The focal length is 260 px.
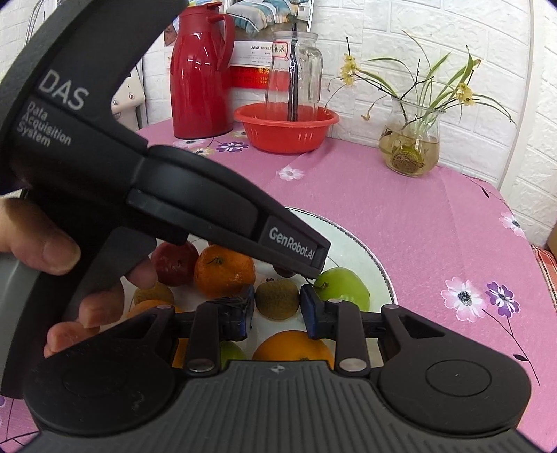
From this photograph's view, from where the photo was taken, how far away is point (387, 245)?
0.24 metres

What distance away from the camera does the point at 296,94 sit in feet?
1.30

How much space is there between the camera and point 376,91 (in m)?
0.42

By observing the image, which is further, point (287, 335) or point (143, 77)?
point (143, 77)

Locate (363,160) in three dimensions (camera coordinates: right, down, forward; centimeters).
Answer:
(14.4, -11.1, 41.7)

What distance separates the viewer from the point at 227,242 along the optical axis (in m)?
0.07

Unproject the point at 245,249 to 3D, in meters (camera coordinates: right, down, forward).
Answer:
(-0.009, 0.006, 0.070)

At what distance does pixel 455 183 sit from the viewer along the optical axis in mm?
376

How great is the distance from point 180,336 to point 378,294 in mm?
130

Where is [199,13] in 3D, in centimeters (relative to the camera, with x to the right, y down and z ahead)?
(-15.4, -41.5, 36.1)

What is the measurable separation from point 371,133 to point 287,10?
0.30m

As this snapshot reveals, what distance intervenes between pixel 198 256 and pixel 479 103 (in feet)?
1.72

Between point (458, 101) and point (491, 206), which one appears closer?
point (458, 101)

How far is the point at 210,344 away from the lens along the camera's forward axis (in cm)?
6.6

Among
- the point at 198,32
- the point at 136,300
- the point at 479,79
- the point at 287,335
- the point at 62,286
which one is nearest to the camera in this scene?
the point at 62,286

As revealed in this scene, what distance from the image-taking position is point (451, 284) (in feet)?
0.66

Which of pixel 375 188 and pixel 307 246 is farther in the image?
pixel 375 188

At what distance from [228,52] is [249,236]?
47.8 cm

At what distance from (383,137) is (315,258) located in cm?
37.0

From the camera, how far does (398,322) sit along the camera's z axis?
0.08 meters

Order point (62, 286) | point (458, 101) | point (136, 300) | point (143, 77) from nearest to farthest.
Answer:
point (62, 286), point (136, 300), point (458, 101), point (143, 77)

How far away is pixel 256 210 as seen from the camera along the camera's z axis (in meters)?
0.07

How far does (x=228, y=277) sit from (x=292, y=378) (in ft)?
0.37
